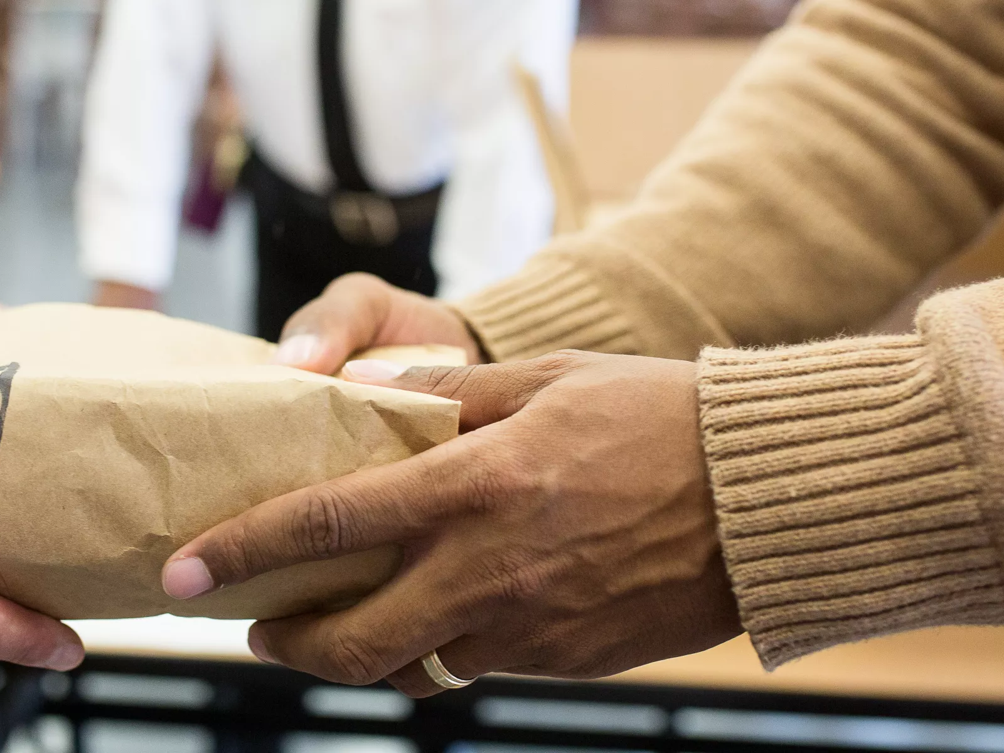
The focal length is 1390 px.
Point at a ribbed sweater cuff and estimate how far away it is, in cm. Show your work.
Location: (841, 495)
Opposite edges: (769, 351), (910, 629)
Size in the image = sqrt((910 - 769)^2 + (629 - 351)^2) = 312 px
True size: about 9.0 cm
Depth = focal length * true size / size in the image = 1390 * 9.0 / 312 = 40.1 cm
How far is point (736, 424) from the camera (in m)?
0.410
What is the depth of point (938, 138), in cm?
59.0
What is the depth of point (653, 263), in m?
0.572
